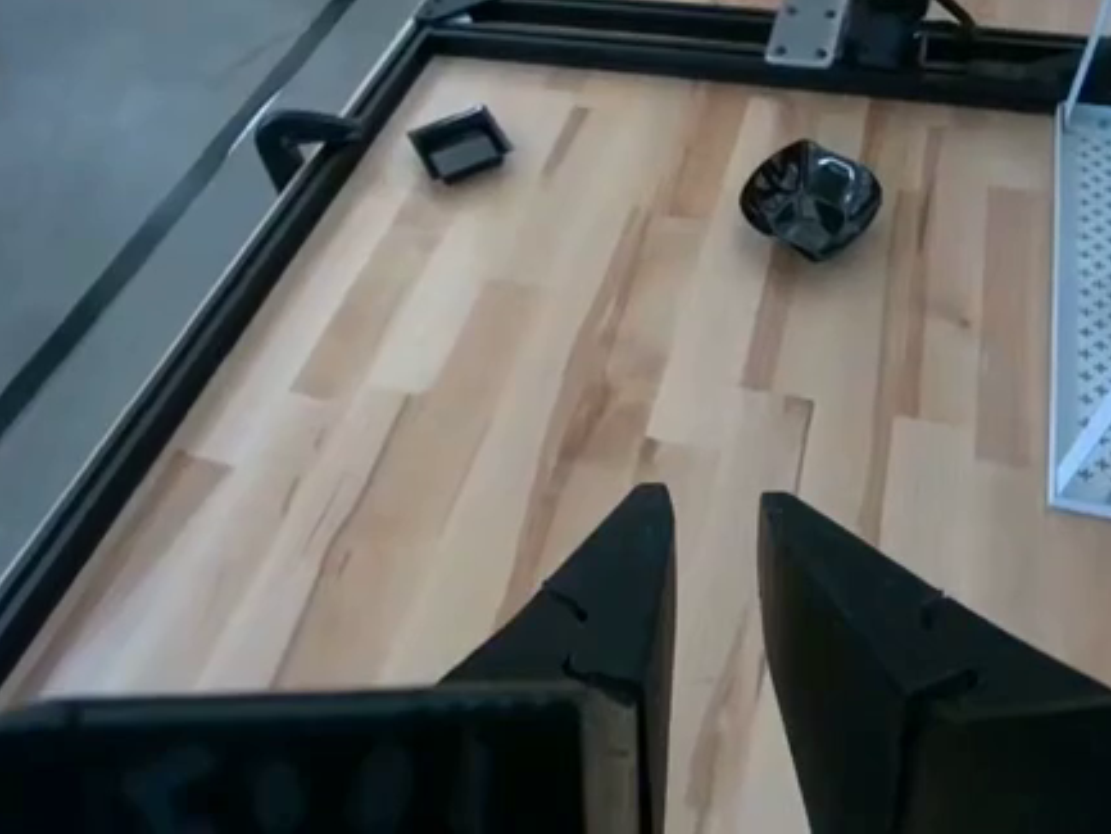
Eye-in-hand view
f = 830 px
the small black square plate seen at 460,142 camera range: 61 cm
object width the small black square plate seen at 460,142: 6 cm
